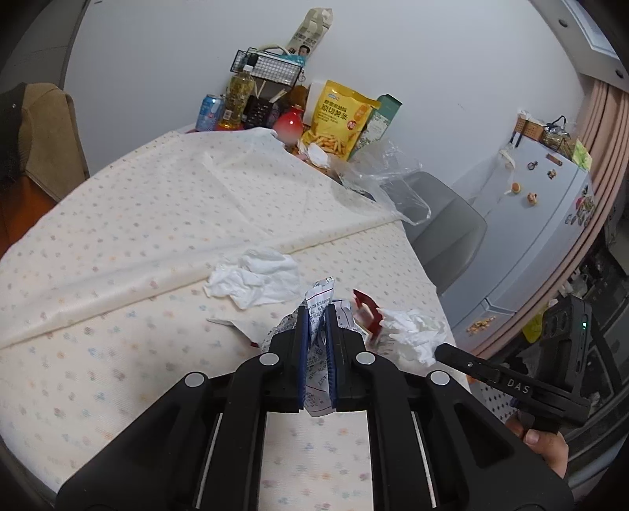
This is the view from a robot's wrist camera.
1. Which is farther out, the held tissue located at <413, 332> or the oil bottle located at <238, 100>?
The oil bottle.
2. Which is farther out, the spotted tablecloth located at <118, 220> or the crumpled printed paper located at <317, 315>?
The spotted tablecloth.
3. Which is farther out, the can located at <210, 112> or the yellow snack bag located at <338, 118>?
The yellow snack bag.
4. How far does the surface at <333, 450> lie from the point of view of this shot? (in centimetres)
15.9 cm.
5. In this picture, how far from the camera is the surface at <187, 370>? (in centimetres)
16.5 cm.
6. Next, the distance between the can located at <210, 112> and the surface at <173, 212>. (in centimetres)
41.6 cm.
